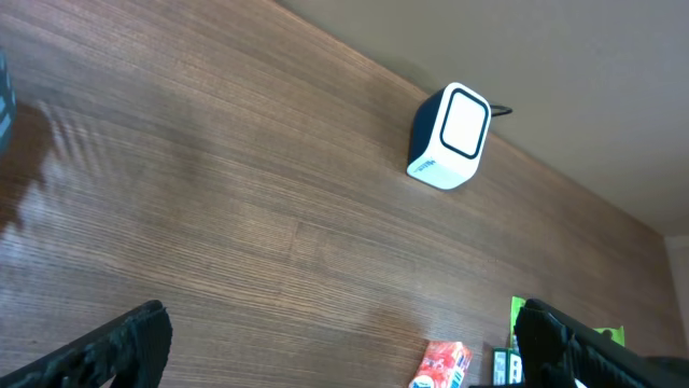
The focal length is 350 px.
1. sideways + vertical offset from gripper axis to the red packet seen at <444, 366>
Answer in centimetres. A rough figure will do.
Right 11 centimetres; down 28 centimetres
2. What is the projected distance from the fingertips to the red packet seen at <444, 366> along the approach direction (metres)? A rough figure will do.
About 0.20 metres
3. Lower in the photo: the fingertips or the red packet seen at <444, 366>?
The red packet seen at <444, 366>
